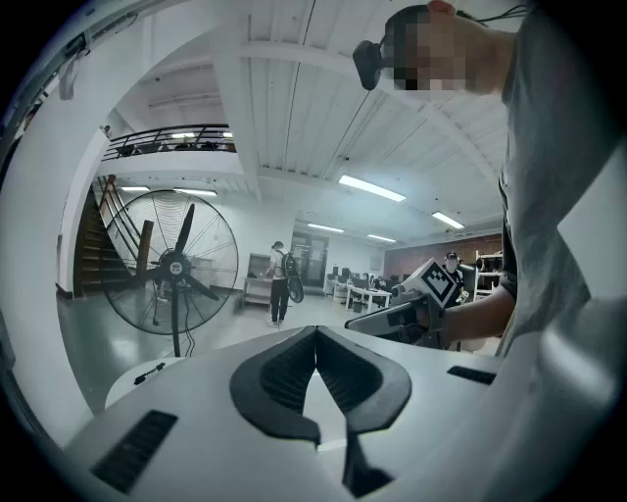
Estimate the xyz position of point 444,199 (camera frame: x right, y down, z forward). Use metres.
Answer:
(2.966, -1.132, 2.538)

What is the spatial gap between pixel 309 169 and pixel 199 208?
234.7cm

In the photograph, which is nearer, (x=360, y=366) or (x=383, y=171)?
(x=360, y=366)

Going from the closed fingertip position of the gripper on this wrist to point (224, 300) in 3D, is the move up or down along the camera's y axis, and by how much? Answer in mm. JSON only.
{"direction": "down", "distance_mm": 274}

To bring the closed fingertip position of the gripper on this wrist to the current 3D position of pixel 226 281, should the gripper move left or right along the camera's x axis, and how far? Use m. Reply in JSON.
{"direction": "left", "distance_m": 0.548}

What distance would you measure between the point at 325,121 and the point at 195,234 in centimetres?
188.7

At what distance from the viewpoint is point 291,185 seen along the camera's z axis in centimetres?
307.2

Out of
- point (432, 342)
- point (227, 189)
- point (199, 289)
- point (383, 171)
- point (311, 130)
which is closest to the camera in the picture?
point (432, 342)

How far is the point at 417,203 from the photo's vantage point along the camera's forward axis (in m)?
2.999

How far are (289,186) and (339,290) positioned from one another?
327.9cm

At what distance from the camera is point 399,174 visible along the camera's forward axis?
2201 millimetres

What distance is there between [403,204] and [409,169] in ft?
4.547

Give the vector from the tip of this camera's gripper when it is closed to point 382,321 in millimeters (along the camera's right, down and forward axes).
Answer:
(93, 48, 76)

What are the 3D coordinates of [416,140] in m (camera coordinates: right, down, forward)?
(1.381, -1.437, 1.420)

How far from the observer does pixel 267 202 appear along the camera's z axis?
3.807m

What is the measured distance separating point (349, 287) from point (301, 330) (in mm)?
3948

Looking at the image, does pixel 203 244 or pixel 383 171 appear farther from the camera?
pixel 383 171

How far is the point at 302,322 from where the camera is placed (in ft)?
9.287

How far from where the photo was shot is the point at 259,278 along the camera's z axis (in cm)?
344.5

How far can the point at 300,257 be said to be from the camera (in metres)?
4.361

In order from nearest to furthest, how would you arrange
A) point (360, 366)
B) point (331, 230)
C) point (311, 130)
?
point (360, 366), point (311, 130), point (331, 230)

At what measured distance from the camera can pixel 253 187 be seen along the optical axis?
117.82 inches

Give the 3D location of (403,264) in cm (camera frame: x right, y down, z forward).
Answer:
(308.1, 47.6, 448.1)

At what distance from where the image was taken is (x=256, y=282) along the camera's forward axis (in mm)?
3428

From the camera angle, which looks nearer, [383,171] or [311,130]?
[311,130]

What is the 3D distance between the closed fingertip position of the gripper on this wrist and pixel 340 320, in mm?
3421

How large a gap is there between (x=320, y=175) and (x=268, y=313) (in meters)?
3.123
